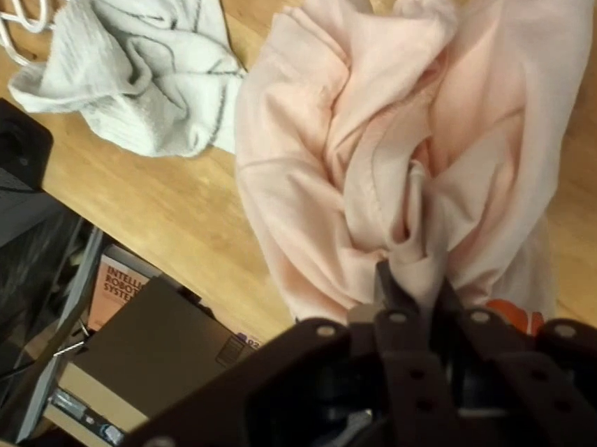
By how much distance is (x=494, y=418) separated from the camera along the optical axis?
3.71 inches

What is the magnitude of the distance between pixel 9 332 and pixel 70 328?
0.219 metres

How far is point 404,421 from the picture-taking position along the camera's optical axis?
3.28 inches

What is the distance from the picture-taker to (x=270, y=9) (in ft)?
1.380

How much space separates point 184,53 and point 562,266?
0.377 m

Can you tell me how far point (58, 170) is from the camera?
58.6 cm

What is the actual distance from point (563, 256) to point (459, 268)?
0.335 m

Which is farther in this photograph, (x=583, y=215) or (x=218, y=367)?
(x=218, y=367)

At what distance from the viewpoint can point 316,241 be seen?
17.1 cm

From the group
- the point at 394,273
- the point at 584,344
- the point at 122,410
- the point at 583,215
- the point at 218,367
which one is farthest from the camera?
the point at 218,367

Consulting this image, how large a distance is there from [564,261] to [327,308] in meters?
0.346

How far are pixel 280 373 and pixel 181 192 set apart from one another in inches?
18.12

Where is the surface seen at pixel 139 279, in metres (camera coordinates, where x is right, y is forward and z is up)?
(-0.345, 1.125, -0.122)

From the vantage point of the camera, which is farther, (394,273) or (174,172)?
(174,172)

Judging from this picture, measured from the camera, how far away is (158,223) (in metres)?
0.574

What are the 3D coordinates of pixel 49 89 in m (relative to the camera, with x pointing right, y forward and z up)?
(-0.199, 0.418, 0.107)

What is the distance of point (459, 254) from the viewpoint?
0.512 feet

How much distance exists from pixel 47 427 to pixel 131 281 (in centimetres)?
44.2

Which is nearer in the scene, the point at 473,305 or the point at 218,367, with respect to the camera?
the point at 473,305

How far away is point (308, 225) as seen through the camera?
0.568 ft

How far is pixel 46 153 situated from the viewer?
573 millimetres

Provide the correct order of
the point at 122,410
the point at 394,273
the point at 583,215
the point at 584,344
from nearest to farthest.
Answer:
the point at 584,344
the point at 394,273
the point at 583,215
the point at 122,410

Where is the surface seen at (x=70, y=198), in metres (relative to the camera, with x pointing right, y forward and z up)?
(-0.262, 0.602, 0.029)
